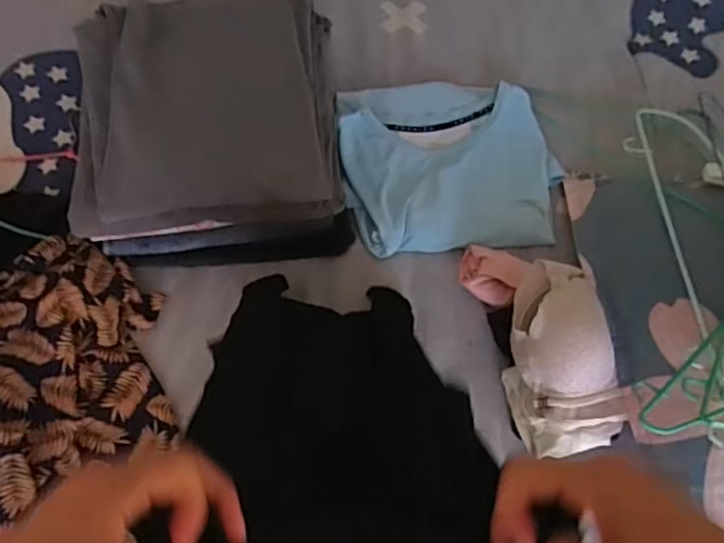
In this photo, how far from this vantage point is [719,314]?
683 mm

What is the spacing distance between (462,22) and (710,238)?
452 mm

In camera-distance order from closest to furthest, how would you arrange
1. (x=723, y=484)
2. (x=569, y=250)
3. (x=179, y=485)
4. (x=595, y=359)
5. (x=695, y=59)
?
(x=179, y=485) < (x=723, y=484) < (x=595, y=359) < (x=569, y=250) < (x=695, y=59)

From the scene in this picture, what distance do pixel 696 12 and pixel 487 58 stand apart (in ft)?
1.043

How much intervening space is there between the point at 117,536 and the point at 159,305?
0.523 meters

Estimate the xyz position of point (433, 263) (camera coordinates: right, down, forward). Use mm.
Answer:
(89, -10, 816)

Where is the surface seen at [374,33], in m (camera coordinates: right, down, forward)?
(0.018, -0.340, 0.930)

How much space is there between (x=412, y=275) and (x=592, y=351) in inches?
9.12

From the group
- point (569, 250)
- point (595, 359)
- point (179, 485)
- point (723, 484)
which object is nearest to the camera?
point (179, 485)

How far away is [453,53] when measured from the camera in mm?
933

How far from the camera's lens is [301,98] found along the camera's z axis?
0.757 meters

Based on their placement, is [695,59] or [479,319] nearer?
[479,319]

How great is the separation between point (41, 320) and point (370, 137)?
17.91 inches

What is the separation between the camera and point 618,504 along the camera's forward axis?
0.279 m

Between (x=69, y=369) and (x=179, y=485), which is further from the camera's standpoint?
(x=69, y=369)

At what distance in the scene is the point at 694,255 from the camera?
29.46 inches

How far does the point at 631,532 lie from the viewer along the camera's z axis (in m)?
0.275

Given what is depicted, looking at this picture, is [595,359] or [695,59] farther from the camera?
[695,59]

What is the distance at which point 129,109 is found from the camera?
2.371ft

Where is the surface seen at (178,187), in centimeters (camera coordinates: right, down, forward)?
(-20.2, -9.3, 70.7)

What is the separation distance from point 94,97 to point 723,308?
28.86 inches

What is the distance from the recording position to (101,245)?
75.5cm

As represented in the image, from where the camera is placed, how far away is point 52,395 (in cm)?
71.2
